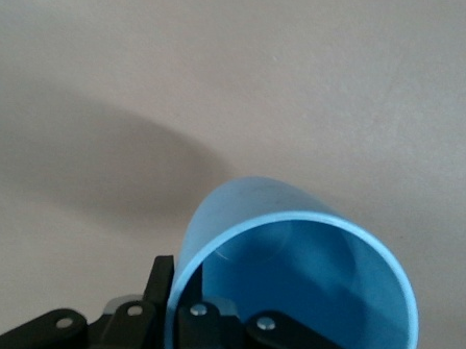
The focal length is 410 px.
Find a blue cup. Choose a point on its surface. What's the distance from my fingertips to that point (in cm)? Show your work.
Where the fingertips would meet: at (177, 296), depth ~ 16.4 cm
Blue cup: at (274, 249), depth ~ 23.6 cm
Forward = object depth - fingertip depth = 23.6 - 16.4 = 7.2 cm
Right of the fingertips ~ 5.3 cm
Down from the fingertips ~ -0.1 cm
Total distance = sqrt(forward**2 + right**2 + down**2) = sqrt(7.2**2 + 5.3**2 + (-0.1)**2) = 8.9 cm
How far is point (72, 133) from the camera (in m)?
0.267
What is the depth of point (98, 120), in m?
0.266
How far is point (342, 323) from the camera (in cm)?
16.0
